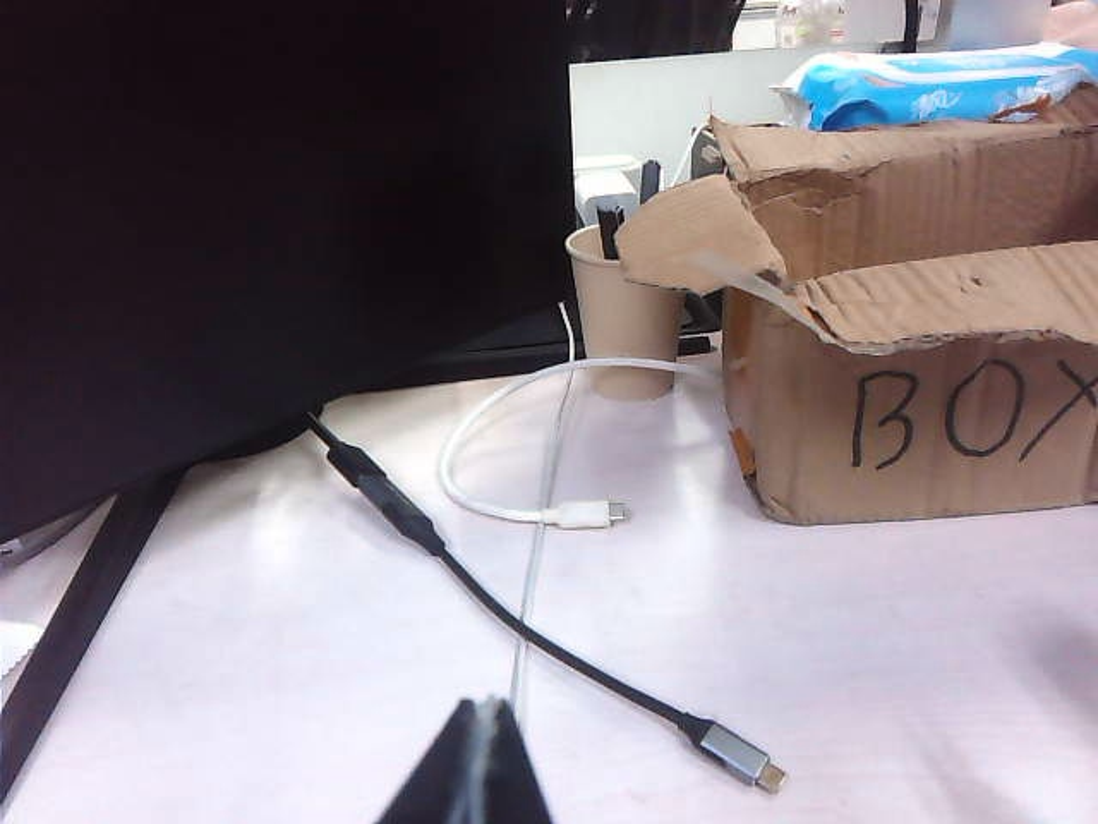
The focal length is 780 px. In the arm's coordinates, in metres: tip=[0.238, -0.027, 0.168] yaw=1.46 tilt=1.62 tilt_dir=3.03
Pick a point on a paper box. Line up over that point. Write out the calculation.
Paper box: at (927, 395)
Going straight down, the gripper lands: below the image
Error right in the image: about 0.160 m
Error up in the image: about 0.236 m
Image right, in the arm's axes = (cos(yaw), sin(yaw)) = (cos(1.46), sin(1.46)) = (0.111, 0.994)
Image up, in the arm's axes = (-sin(yaw), cos(yaw)) = (-0.994, 0.111)
Move = error right * image right + error up * image up = 0.160 * (0.111, 0.994) + 0.236 * (-0.994, 0.111) = (-0.217, 0.185) m
Goal = tip + move = (0.238, -0.027) + (-0.217, 0.185) = (0.021, 0.158) m
Distance to move = sqrt((-0.217)^2 + 0.185^2) = 0.285 m
Already lined up (within 0.02 m)? 0.285 >= 0.02, so no
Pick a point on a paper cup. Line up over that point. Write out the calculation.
Paper cup: at (621, 316)
Going straight down, the gripper lands: below the image
Error right in the image: about 0.037 m
Error up in the image: about 0.359 m
Image right, in the arm's axes = (cos(yaw), sin(yaw)) = (cos(1.46), sin(1.46)) = (0.111, 0.994)
Image up, in the arm's axes = (-sin(yaw), cos(yaw)) = (-0.994, 0.111)
Move = error right * image right + error up * image up = 0.037 * (0.111, 0.994) + 0.359 * (-0.994, 0.111) = (-0.353, 0.077) m
Goal = tip + move = (0.238, -0.027) + (-0.353, 0.077) = (-0.115, 0.050) m
Distance to move = sqrt((-0.353)^2 + 0.077^2) = 0.361 m
Already lined up (within 0.02 m)? 0.361 >= 0.02, so no
